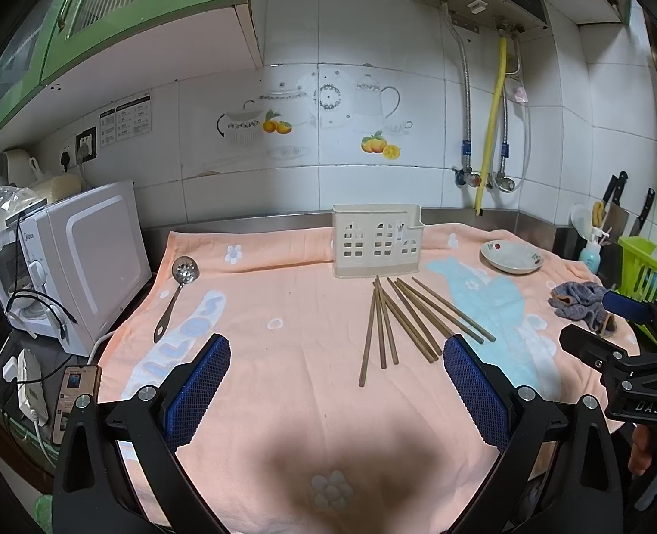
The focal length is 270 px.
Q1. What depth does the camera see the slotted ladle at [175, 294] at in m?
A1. 0.489 m

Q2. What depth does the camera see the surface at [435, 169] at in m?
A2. 0.616 m

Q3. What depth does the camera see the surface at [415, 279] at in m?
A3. 0.535 m

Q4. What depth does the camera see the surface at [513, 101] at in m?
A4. 0.540 m

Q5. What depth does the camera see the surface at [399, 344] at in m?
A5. 0.361 m

